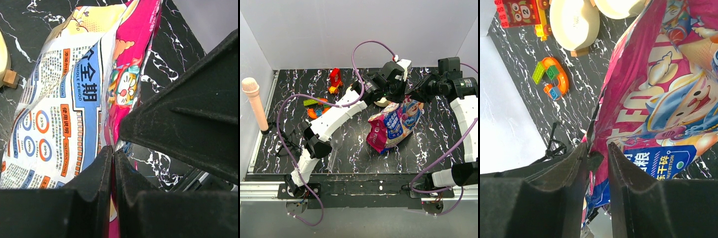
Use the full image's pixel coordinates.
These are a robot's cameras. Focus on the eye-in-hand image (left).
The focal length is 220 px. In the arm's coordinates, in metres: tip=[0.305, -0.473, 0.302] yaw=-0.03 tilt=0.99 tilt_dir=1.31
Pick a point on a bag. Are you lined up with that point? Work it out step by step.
Bag: pixel (70, 91)
Going straight down, the gripper lands at: (113, 152)
Gap right in the image ≈ -0.024 m
Gap up in the image ≈ 0.050 m
Image right, in the arm's axes = (cos(yaw), sin(yaw)) = (cos(-0.03), sin(-0.03)) = (1.000, -0.030)
Image up, in the arm's axes = (-sin(yaw), cos(yaw)) = (0.030, 1.000)
Move = gap right × image right + gap up × image up = -0.024 × (1.000, -0.030) + 0.050 × (0.030, 1.000) = (-0.022, 0.051) m
New position = tip + move = (0.305, -0.473) + (-0.022, 0.051) = (0.283, -0.422) m
Distance to move = √((-0.022)² + 0.051²) = 0.056 m
Lined up (within 0.02 m)? 0.056 ≥ 0.02, so no
